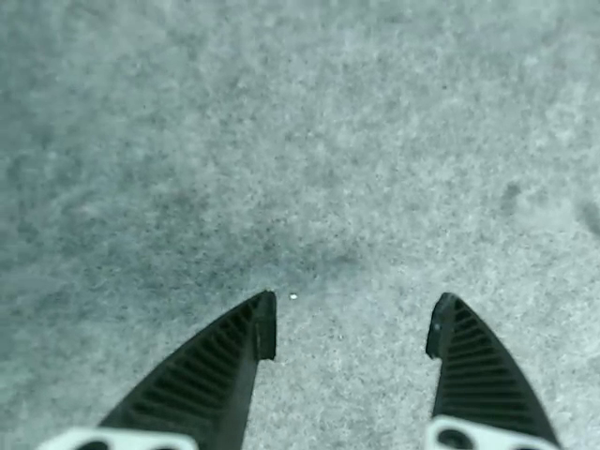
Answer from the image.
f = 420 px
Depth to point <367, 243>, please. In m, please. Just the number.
0.15
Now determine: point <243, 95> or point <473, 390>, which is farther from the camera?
point <243, 95>
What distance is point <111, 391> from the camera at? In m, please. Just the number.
0.15
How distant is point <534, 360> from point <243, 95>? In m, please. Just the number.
0.14
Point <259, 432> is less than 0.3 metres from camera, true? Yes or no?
Yes.
